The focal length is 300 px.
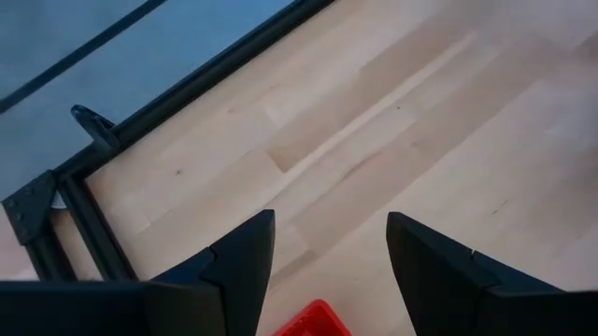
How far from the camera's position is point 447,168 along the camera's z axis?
1.050ft

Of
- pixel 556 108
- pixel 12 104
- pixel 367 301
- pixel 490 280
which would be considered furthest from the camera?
pixel 12 104

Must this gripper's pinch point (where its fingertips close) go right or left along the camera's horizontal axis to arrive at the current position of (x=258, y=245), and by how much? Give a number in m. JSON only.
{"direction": "left", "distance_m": 0.022}

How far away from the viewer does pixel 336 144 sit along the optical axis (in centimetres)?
33.9

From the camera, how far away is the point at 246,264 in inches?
2.81

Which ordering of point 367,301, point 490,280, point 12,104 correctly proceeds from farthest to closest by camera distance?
point 12,104 > point 367,301 > point 490,280

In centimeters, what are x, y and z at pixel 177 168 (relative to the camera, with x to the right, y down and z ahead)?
(-14.3, -0.3, 34.8)

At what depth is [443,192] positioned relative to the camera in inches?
12.33

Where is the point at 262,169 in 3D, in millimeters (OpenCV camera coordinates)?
(-44, -2, 339)

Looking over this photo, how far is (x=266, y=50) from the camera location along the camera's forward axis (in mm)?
382

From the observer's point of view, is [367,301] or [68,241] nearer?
[367,301]

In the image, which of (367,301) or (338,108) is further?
(338,108)

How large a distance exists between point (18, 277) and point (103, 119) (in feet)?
0.620

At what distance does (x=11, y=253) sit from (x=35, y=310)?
1.330 ft

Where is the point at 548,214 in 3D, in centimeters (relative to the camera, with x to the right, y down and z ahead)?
(24.5, 4.3, 29.8)

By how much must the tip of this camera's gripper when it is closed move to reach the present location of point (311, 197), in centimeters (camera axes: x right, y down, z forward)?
(0.1, 0.9, 21.5)

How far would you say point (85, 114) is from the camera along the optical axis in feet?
1.120

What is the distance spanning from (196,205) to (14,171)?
5.124ft

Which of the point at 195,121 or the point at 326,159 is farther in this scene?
the point at 195,121

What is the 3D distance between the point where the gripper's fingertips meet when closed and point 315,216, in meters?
0.211

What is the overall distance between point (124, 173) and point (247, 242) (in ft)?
1.106

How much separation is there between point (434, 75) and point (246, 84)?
22.5 cm

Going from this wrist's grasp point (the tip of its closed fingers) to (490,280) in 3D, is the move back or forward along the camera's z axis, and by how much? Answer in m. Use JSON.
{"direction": "back", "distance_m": 0.050}

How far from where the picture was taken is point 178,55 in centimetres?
146.1

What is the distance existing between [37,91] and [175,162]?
1.645 m

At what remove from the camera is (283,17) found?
375 mm

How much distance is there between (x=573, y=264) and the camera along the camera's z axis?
11.16 inches
